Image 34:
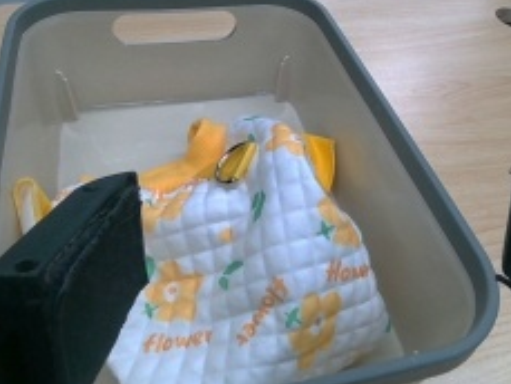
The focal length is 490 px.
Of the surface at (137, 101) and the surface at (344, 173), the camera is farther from the surface at (137, 101).
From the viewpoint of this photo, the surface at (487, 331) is 0.17 metres away.
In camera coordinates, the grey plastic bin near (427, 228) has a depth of 0.22 metres.
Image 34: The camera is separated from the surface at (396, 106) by 0.40 metres.
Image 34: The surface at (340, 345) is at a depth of 0.21 metres.
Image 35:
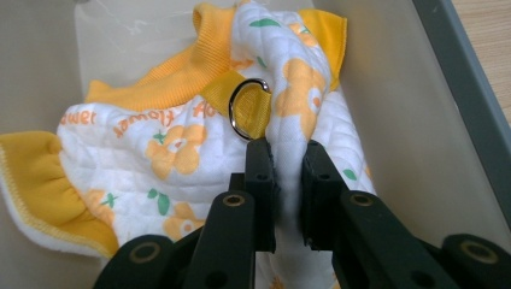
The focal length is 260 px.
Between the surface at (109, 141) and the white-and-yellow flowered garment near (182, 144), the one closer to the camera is the white-and-yellow flowered garment near (182, 144).
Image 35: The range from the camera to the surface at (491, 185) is 0.10 metres.
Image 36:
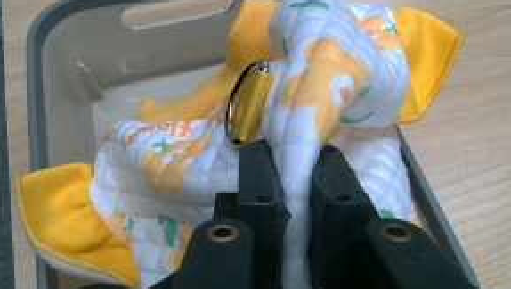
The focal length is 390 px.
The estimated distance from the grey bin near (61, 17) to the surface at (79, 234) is 0.15 metres.
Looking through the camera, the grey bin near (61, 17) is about 0.25 metres away.
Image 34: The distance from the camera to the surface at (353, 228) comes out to 0.21 metres.
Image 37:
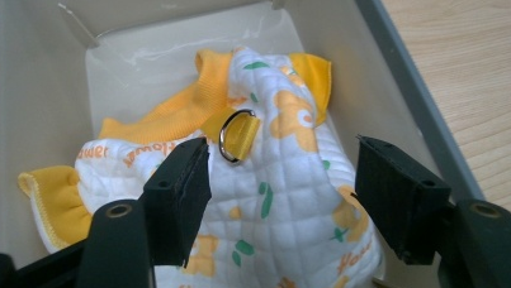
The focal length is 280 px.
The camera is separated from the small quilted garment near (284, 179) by 0.11 metres.
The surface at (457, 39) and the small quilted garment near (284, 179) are 0.24 metres apart.
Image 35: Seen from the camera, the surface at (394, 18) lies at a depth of 0.13 metres.
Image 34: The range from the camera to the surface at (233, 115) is 0.37 metres.
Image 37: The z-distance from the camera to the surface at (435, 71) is 0.23 metres.
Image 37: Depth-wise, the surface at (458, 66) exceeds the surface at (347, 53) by 0.06 metres.
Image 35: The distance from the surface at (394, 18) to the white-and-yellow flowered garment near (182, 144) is 0.12 metres.
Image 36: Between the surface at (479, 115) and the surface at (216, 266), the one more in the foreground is the surface at (216, 266).
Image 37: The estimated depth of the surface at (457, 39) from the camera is 0.24 metres.
